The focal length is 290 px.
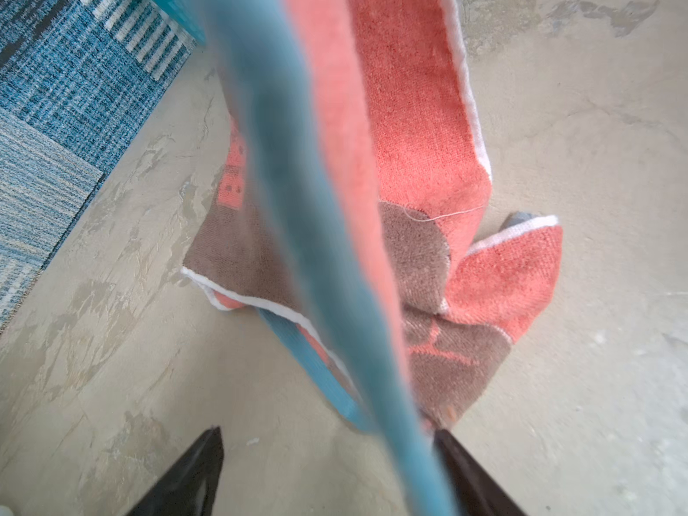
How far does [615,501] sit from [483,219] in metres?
0.129

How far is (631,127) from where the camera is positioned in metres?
0.177

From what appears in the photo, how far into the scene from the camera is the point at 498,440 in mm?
145

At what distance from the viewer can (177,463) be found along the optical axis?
73 millimetres

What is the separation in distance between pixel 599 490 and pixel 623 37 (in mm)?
246

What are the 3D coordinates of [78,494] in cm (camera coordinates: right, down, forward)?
(-18.7, 15.7, 20.0)

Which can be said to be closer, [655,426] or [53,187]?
[655,426]

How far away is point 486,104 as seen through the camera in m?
0.212

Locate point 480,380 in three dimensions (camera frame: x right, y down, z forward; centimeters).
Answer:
(6.4, 5.4, 14.5)

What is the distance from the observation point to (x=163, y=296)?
0.792 ft

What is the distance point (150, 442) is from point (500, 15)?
0.399 m

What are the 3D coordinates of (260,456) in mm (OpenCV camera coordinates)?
(-50, 109, 173)

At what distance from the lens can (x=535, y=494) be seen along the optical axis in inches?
5.32

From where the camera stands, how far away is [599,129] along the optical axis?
7.17 inches

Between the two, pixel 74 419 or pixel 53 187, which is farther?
pixel 53 187

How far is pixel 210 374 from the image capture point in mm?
202

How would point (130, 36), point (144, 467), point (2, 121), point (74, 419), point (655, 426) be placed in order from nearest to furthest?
point (655, 426) < point (144, 467) < point (74, 419) < point (2, 121) < point (130, 36)

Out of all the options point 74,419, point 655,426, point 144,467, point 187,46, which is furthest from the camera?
point 187,46

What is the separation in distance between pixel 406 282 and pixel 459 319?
0.030 m

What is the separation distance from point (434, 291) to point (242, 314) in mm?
137

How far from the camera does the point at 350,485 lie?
15.6 cm

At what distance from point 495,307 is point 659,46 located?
193 millimetres

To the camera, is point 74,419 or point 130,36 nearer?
point 74,419
